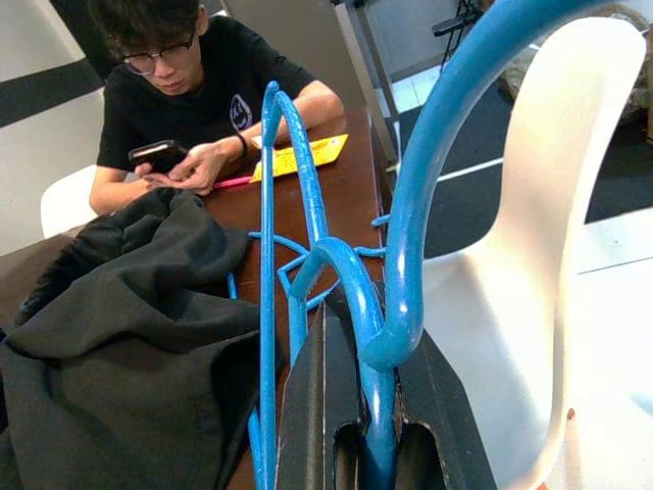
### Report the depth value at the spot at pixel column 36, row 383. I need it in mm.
282

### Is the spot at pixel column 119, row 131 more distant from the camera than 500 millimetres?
yes

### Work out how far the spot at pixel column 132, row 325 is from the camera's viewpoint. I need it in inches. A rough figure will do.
10

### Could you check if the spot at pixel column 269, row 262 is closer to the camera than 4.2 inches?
no

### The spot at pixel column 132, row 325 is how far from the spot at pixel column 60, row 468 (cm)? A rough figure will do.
9

